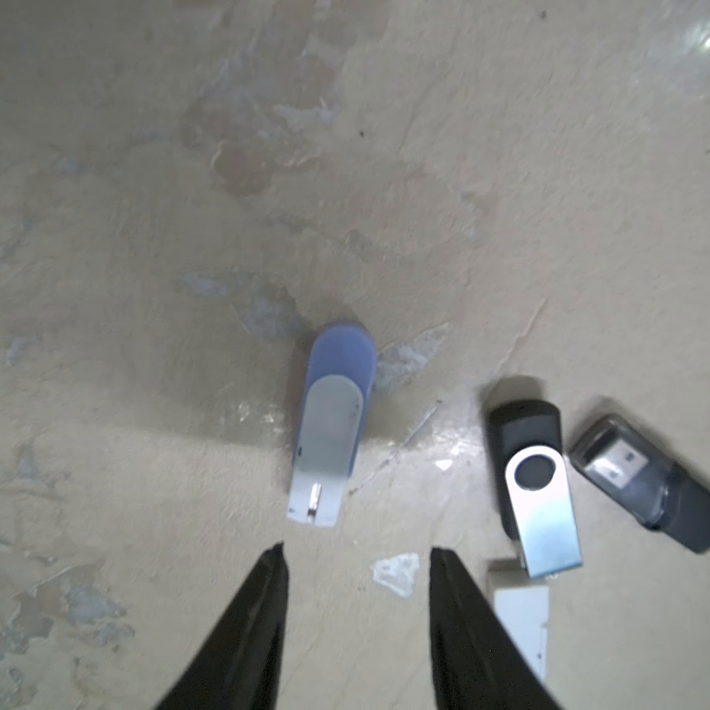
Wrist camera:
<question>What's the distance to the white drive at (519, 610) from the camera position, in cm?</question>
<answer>roughly 13.3 centimetres</answer>
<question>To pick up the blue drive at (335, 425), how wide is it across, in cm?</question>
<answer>roughly 1.7 centimetres</answer>
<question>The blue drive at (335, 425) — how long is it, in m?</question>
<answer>roughly 0.061 metres</answer>
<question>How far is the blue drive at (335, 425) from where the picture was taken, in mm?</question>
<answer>roughly 111 millimetres</answer>
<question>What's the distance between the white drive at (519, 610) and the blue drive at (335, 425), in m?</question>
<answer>roughly 0.089 metres</answer>
